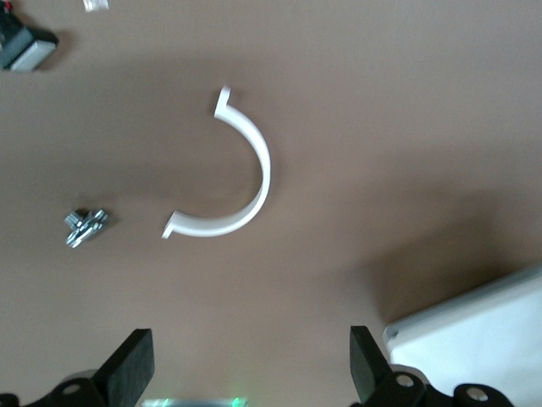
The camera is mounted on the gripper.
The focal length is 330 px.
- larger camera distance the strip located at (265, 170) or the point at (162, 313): the point at (162, 313)
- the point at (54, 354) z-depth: 0.56 m
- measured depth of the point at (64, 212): 0.43 m
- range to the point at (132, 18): 0.33 m
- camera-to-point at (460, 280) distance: 0.48 m
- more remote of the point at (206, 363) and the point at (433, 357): the point at (206, 363)
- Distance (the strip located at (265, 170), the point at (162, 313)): 0.29 m
